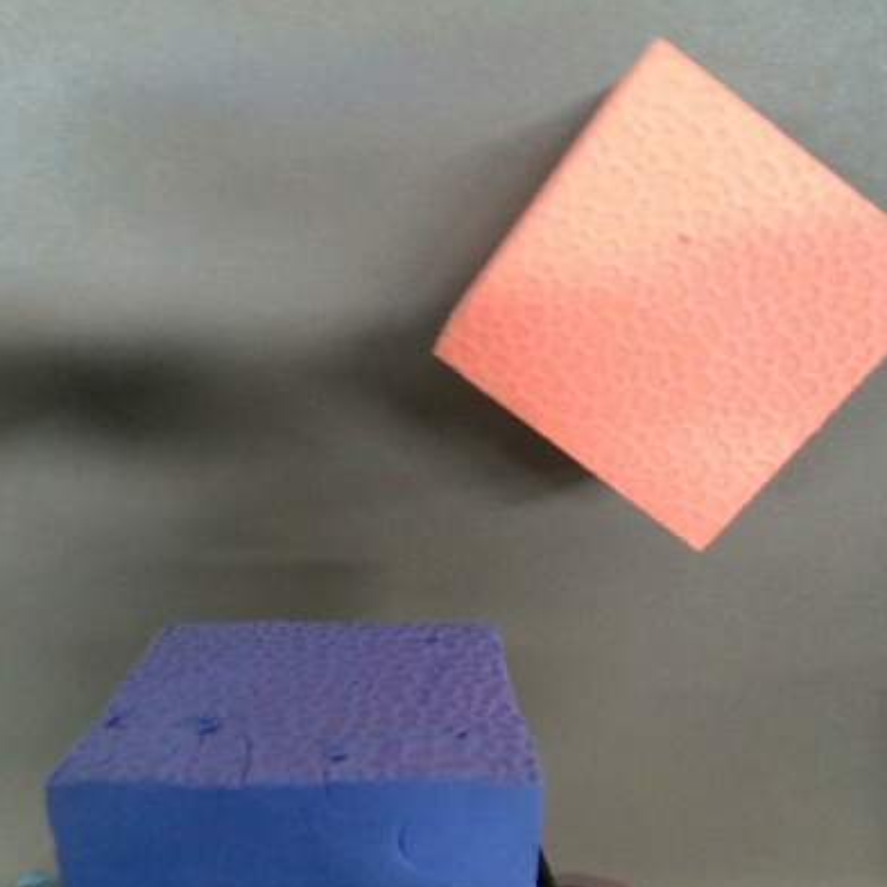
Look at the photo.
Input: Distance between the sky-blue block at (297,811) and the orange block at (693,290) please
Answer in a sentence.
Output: They're about 9.8 cm apart.
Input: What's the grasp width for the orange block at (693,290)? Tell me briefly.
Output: Around 5.9 cm across.
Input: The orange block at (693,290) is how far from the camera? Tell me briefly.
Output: About 13.9 cm.
